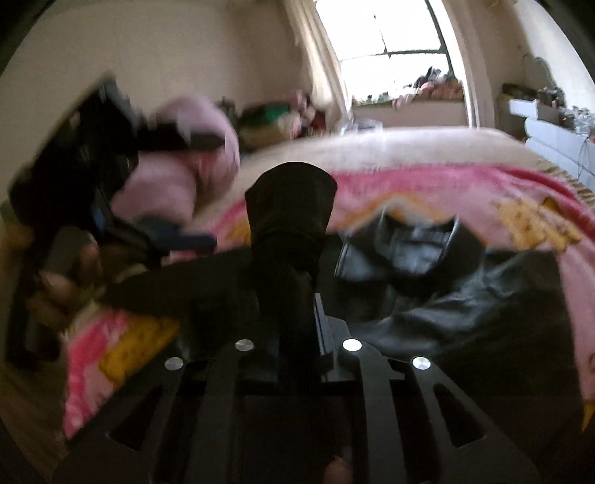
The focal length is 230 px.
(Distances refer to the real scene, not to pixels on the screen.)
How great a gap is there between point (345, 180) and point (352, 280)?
45.8cm

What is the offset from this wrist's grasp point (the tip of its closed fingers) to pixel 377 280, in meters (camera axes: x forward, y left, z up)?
(0.142, -0.102, -0.009)

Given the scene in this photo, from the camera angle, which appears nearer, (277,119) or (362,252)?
(362,252)

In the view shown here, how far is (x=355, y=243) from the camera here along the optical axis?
325mm

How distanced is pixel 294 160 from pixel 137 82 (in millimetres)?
1638

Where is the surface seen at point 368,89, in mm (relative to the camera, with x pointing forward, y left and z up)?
(2300, -927, 1959)

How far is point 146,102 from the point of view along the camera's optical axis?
53.52 inches

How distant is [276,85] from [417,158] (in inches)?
97.65

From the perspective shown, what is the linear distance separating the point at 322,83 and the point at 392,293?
2.60 metres

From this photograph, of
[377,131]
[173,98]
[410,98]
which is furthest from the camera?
[410,98]

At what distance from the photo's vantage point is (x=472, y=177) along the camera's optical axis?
452mm

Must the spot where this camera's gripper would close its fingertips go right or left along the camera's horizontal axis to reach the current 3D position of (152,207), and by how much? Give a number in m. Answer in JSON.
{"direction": "left", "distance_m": 0.439}

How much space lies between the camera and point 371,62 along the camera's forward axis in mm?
2191

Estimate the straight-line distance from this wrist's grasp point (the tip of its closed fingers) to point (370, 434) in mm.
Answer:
89

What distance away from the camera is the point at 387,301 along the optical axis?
0.25 m

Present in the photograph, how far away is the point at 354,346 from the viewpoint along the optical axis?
0.08 m

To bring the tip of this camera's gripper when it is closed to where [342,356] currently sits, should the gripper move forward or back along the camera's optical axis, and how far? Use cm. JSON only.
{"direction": "back", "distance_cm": 4.9}

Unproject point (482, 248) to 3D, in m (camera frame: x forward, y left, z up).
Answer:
(0.236, -0.257, -0.006)

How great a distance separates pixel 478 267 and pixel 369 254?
153mm

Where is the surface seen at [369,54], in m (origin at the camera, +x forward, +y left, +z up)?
(2.131, -0.980, 2.530)

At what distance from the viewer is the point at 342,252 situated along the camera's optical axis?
12.66 inches

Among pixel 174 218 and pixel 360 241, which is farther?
pixel 174 218

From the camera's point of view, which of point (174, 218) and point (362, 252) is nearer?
point (362, 252)

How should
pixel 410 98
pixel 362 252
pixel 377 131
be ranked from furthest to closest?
pixel 410 98, pixel 377 131, pixel 362 252

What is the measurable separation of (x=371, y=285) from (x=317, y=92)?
2.54m

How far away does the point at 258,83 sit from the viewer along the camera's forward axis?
2.42 m

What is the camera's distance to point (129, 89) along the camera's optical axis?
1.18 meters
